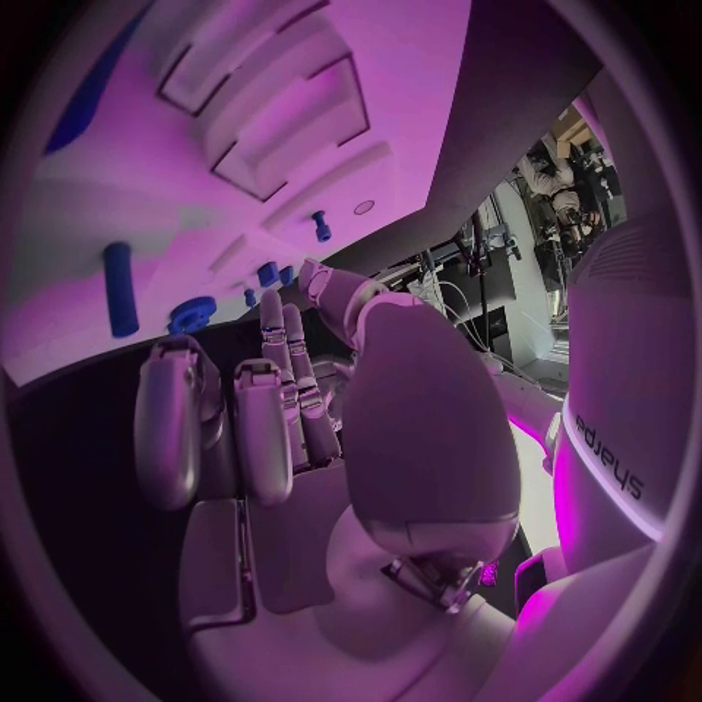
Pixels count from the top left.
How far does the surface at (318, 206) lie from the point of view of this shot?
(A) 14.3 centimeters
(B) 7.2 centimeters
A
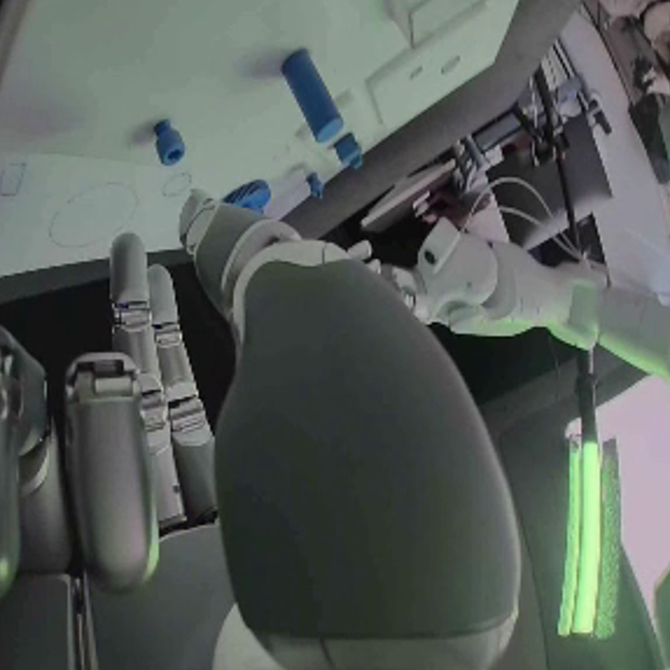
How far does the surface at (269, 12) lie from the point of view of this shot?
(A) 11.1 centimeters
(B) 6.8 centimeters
A
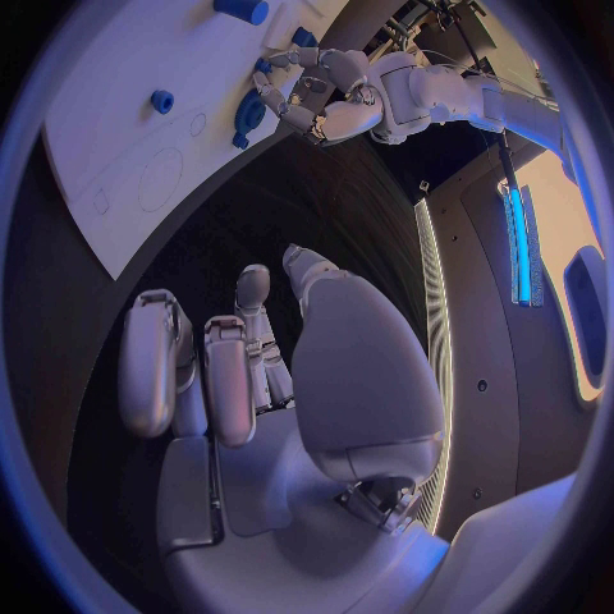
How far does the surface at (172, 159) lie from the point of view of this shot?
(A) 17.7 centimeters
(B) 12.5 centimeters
B
